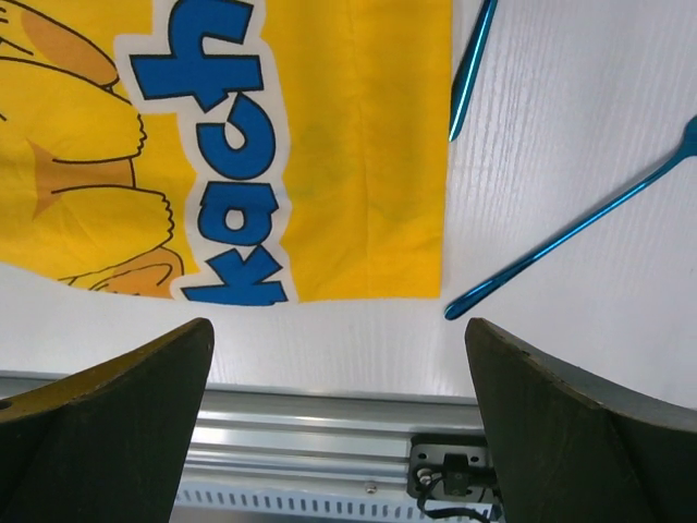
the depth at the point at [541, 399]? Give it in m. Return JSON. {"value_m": 0.093}
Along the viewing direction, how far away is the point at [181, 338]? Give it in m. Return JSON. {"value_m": 0.119}
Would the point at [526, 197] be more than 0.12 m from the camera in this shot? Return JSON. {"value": true}
